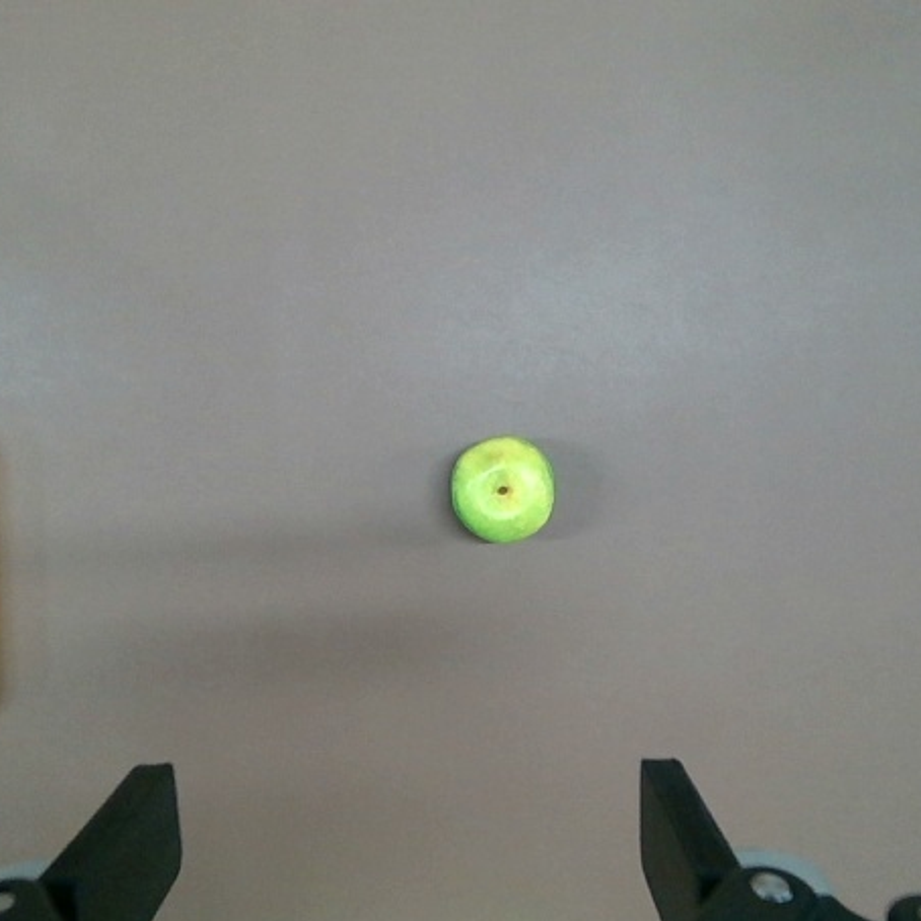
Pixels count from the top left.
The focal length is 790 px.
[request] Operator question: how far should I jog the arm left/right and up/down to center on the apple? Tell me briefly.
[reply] Roughly 4.6 cm right and 1.7 cm up.
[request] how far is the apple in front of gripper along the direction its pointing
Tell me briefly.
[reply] 42.0 cm in the pointing direction.
